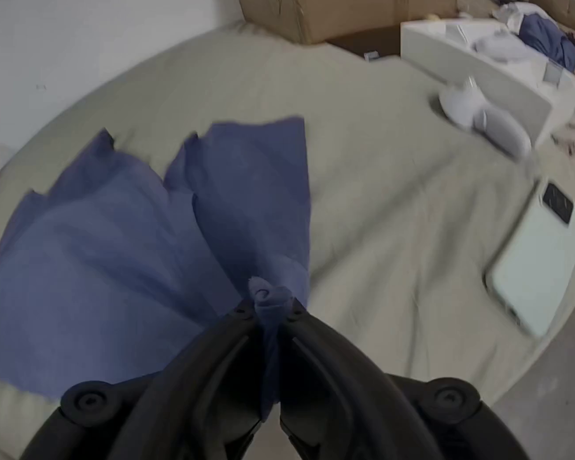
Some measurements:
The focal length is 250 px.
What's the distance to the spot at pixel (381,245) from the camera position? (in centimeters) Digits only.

18.3

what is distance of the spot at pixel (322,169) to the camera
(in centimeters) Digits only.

23.4

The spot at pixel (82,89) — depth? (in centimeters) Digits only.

69.2

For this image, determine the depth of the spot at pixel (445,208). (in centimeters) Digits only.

18.7

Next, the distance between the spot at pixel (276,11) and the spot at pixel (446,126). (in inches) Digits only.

20.6

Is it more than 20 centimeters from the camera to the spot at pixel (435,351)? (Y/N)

N

